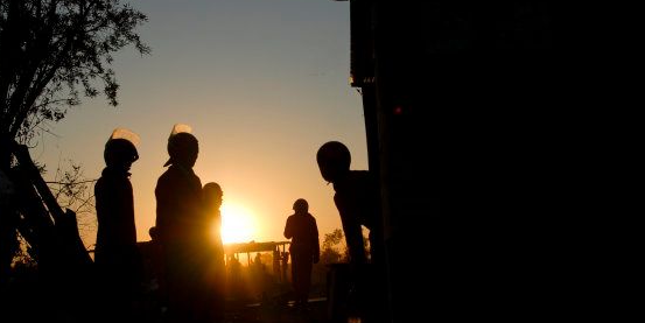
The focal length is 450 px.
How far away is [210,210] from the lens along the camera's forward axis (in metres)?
4.04

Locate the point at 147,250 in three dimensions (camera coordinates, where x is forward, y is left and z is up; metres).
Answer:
(7.70, 2.99, -1.52)

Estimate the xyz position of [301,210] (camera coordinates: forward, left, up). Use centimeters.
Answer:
(929, 44, -102)

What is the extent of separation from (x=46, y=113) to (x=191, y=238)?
563 inches

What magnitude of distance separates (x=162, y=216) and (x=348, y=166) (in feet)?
5.30

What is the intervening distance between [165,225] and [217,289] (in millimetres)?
702

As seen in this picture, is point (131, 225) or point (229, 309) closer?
point (131, 225)

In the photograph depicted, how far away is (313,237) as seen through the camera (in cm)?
917

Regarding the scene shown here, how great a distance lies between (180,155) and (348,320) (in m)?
3.02

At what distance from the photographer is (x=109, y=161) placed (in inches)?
151

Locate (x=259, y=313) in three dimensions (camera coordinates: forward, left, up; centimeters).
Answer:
(970, 137, -329)

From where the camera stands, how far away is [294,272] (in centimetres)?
945

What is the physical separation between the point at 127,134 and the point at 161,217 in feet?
2.71

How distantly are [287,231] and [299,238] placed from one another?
1.10ft

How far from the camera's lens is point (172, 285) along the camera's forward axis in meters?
3.61

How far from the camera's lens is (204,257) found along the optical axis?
374 cm

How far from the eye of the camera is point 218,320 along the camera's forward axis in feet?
12.8

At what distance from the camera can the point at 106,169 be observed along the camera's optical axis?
3.80 meters

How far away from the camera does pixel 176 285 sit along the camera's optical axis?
360cm
